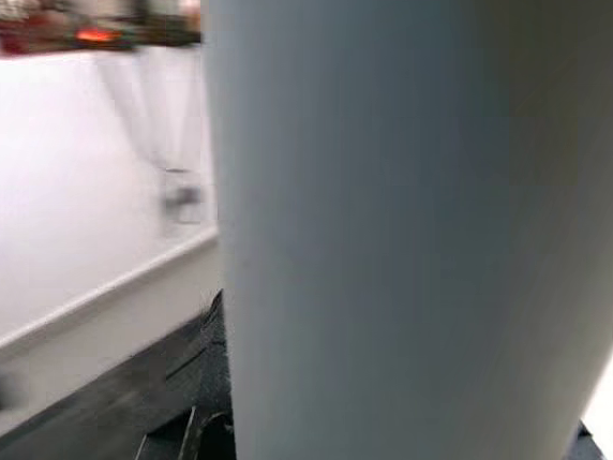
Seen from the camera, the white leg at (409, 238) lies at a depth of 4.6 cm.
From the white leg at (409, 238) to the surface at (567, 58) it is 2.2 cm.
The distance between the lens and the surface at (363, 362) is 5.4 cm.
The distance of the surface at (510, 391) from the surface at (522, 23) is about 4.3 cm.
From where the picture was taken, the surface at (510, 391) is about 5.5 cm away.
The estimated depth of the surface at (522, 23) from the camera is 3.8 cm.
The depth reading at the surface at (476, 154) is 4.1 cm.
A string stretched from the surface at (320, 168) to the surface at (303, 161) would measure 0.2 cm.
